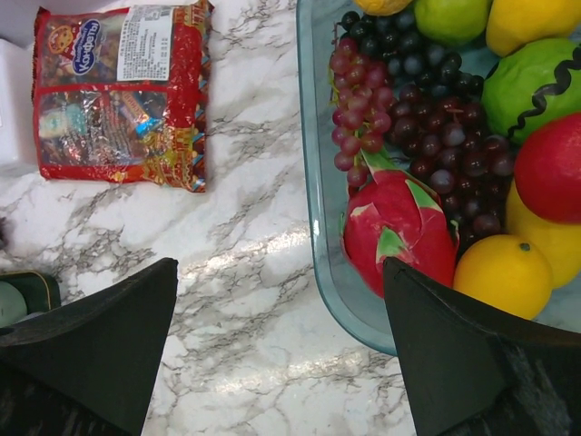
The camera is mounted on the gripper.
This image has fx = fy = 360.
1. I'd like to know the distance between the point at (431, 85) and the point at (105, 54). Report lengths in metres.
0.35
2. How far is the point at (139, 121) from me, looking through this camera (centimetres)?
40
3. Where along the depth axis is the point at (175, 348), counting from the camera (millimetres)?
429
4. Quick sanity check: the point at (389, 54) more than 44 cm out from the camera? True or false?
false
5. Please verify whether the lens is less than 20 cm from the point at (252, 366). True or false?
false
